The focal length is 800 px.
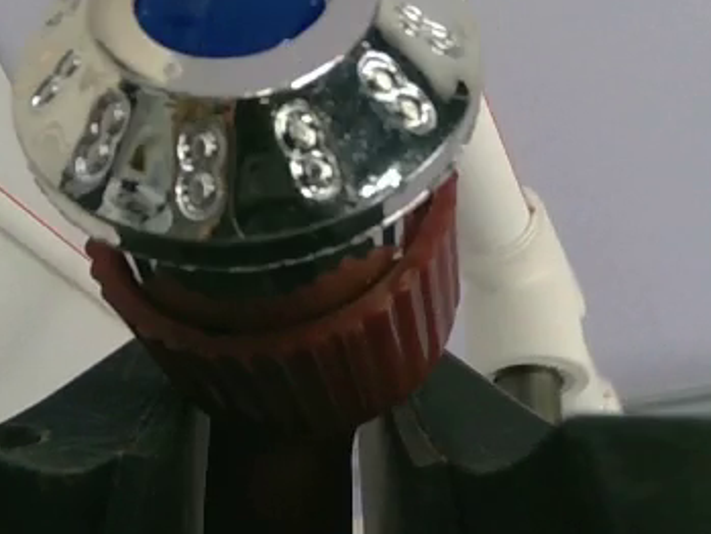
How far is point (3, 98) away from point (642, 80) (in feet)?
1.587

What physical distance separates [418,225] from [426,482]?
0.94 inches

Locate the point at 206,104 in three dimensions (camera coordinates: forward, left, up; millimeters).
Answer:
(66, 13, 14)

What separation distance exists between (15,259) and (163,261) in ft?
1.910

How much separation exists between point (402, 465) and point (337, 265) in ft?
0.079

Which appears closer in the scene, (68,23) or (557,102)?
(68,23)

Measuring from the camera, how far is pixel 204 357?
0.077 m

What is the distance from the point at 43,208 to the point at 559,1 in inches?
16.84

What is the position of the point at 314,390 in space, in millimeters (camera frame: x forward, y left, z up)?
(82, 4, -12)

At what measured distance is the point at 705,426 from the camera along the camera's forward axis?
0.118 ft

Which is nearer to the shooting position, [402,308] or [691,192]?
[402,308]

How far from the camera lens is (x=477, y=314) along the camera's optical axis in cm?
25.9

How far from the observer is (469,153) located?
210 millimetres

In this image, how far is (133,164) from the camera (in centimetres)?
6.8

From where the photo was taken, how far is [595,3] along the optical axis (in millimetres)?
525

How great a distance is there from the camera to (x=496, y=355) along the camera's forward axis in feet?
0.835

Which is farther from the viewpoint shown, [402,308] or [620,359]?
[620,359]

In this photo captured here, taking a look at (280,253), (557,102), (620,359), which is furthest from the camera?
(620,359)

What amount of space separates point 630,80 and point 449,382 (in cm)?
51.0

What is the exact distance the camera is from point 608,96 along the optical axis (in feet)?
1.837

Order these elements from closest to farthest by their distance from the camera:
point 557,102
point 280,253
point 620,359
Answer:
point 280,253, point 557,102, point 620,359

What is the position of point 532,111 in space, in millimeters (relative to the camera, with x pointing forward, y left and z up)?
(573, -127, 112)

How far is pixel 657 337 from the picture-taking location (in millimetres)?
667
